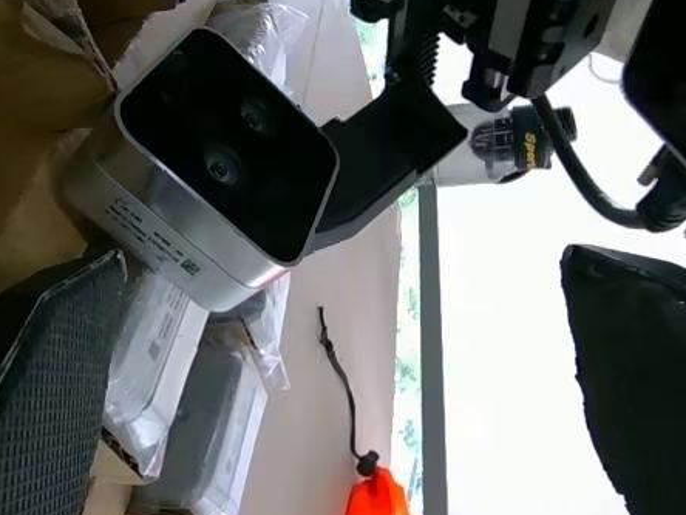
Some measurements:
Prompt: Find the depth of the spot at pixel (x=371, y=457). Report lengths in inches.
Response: 19.3

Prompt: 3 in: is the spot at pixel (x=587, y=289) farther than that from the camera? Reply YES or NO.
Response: YES

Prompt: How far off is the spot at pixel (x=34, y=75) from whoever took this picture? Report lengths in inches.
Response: 3.9

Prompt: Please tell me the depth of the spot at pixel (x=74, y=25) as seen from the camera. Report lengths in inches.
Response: 3.6

